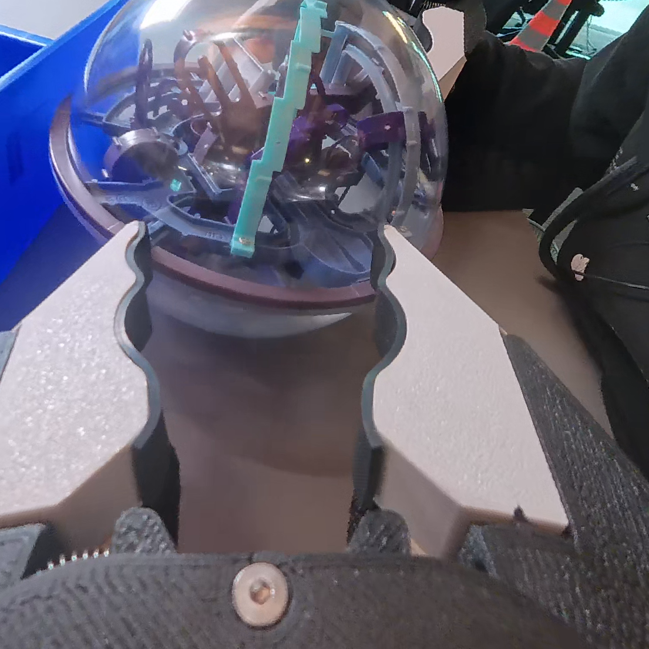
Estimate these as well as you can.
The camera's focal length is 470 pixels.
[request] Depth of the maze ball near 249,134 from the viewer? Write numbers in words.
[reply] fourteen centimetres
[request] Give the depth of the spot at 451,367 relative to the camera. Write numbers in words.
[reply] nine centimetres
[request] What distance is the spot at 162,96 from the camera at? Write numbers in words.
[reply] fourteen centimetres
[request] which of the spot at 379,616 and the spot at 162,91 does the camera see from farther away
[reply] the spot at 162,91
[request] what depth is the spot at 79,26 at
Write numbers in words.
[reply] nineteen centimetres
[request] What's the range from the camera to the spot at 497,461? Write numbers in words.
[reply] eight centimetres
